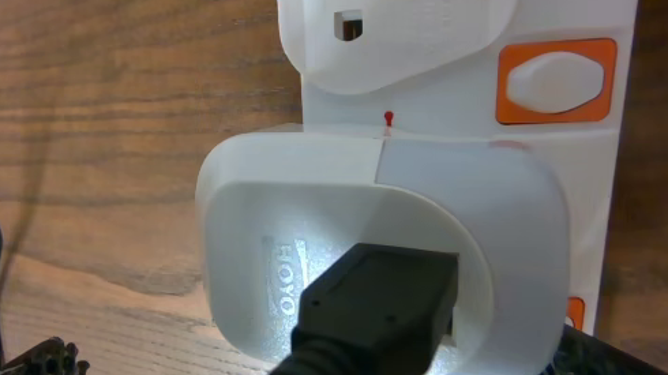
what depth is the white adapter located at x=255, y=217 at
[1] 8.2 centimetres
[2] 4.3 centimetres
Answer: 1
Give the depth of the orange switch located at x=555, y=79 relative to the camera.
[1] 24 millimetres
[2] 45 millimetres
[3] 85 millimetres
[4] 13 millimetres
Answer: 3
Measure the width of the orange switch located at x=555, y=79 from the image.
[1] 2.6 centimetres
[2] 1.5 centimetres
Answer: 2
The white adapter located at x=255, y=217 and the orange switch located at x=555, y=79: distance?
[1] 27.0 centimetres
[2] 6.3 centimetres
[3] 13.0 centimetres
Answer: 2
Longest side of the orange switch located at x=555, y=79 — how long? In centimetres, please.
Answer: 2.1 centimetres
